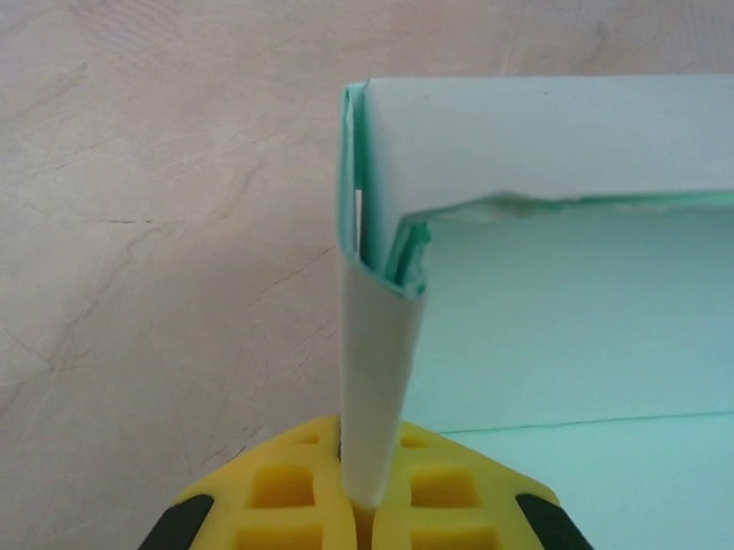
Input: Depth to point (236, 309), please. Reply in plain English.
Output: Roughly 16.9 centimetres from the viewpoint.
Input: What's the camera-distance offset of point (103, 128) beyond point (211, 289)? Reply in plain English.
Output: by 5.6 centimetres
Input: How far does the camera sit from point (102, 138)? Reply in plain English.
Output: Approximately 22.5 centimetres.
Input: Along the viewing direction, how far away is point (663, 330)? Reply in plain English.
Output: 9.6 centimetres from the camera.
